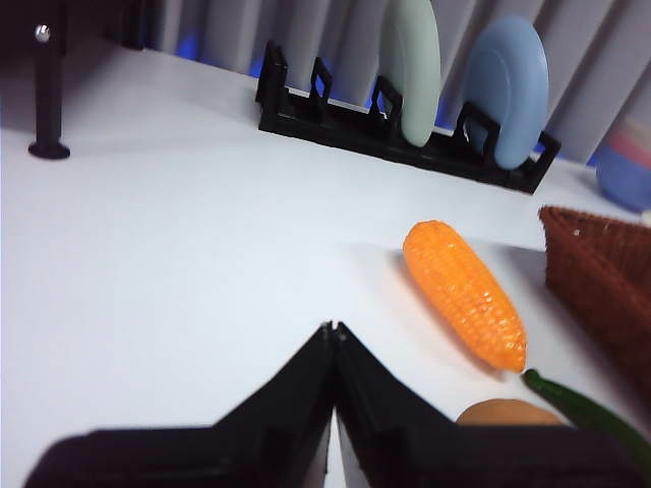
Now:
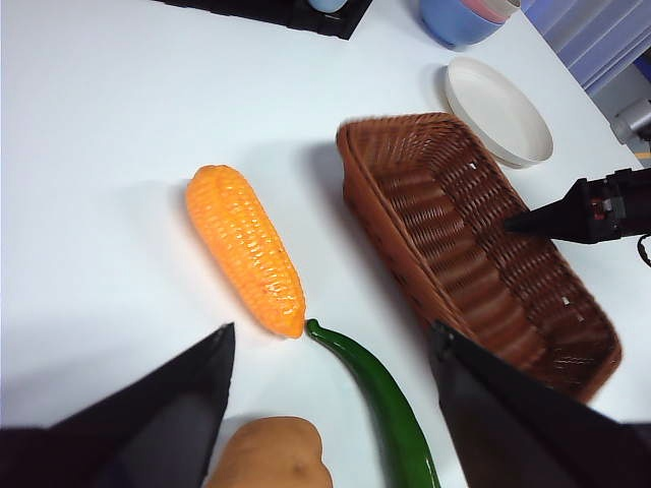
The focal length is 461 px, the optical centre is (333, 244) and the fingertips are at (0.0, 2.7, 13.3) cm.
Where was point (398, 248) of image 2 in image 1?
[615, 304]
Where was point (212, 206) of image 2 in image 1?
[428, 243]
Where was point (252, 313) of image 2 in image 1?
[466, 343]
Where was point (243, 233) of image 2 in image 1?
[459, 260]
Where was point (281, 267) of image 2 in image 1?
[496, 294]
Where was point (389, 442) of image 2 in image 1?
out of view
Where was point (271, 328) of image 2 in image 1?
[487, 358]
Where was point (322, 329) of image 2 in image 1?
[542, 381]
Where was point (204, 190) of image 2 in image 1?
[421, 232]
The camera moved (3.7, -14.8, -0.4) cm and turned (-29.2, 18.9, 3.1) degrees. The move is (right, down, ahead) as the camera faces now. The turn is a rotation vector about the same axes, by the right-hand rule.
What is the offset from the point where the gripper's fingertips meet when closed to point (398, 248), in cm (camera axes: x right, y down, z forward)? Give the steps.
Same point in image 1: (615, 304)
Lens distortion: small
Without the rotation = (615, 304) rotated by (29.2, -18.9, -3.1) degrees = (442, 55)
Parallax in y = 55 - 248 = -193 px
Pixels from centre = 55 - 244 = -189 px
Depth = (focal length × move down - pixels from centre × move ahead) / parallax = (461 × (-14.8) - (-189) × (-0.4)) / (-193) = (-6822.8 - 75.6) / (-193) = -6898.4 / (-193) = 35.7 cm
Right of the camera = (x - centre x) × depth / focal length = (398 - 333) × 35.7 / 461 = 5.0 cm
Down from the camera = (y - centre y) × depth / focal length = (248 - 244) × 35.7 / 461 = 0.3 cm
From the fingertips = (right, down, depth) - fingertips = (5.0, 0.3, 35.7) - (0.0, 2.7, 13.3) = (5.0, -2.4, 22.4) cm
If I closed now, would that point be between the fingertips? no
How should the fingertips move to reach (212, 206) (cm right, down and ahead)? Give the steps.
Same point in image 1: (428, 243)
Lens distortion: small
Without the rotation = (428, 243) rotated by (29.2, -18.9, -3.1) degrees = (266, -17)
Parallax in y = -17 - 206 = -223 px
Pixels from centre = -17 - 244 = -261 px
Depth = (focal length × move down - pixels from centre × move ahead) / parallax = (461 × (-14.8) - (-261) × (-0.4)) / (-223) = (-6822.8 - 104.4) / (-223) = -6927.2 / (-223) = 31.1 cm
Right of the camera = (x - centre x) × depth / focal length = (212 - 333) × 31.1 / 461 = -8.2 cm
Down from the camera = (y - centre y) × depth / focal length = (206 - 244) × 31.1 / 461 = -2.6 cm
From the fingertips = (right, down, depth) - fingertips = (-8.2, -2.6, 31.1) - (0.0, 2.7, 13.3) = (-8.2, -5.3, 17.8) cm
If I closed now, would that point be between the fingertips? no
